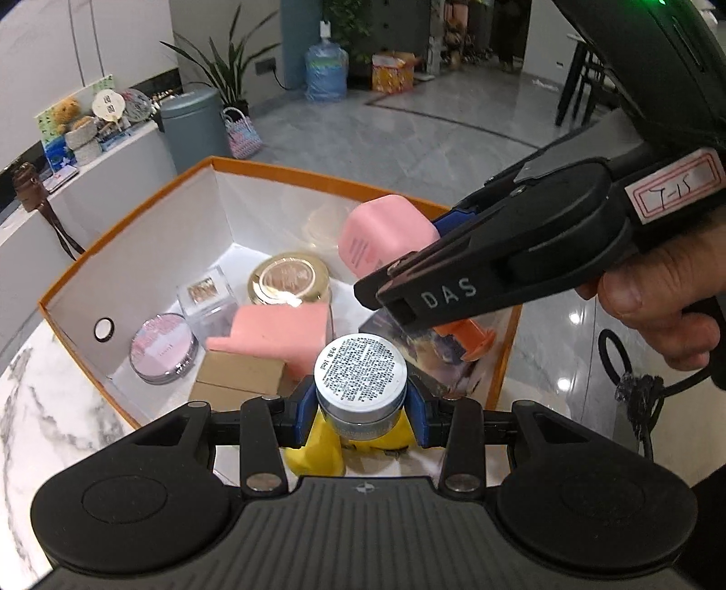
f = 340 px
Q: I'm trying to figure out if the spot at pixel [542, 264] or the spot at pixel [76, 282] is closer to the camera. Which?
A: spot at pixel [542, 264]
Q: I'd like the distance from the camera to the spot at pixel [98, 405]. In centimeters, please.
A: 23.0
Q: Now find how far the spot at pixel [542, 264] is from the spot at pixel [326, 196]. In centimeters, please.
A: 21.2
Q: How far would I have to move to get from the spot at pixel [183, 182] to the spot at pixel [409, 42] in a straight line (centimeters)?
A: 288.5
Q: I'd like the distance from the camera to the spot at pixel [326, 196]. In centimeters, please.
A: 26.3
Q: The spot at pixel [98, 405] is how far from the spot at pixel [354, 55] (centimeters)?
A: 249.5
